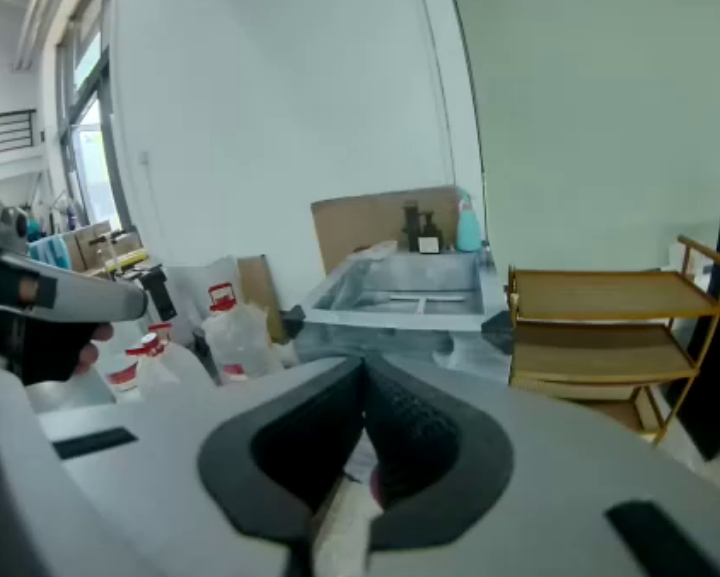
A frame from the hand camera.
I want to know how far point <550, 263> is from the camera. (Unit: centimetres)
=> around 98.9 centimetres
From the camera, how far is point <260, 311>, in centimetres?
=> around 112.0 centimetres
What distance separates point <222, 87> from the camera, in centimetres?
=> around 92.0 centimetres
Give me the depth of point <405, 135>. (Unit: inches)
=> around 31.3 inches
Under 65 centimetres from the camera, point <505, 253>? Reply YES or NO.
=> NO
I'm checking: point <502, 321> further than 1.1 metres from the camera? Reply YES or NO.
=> NO
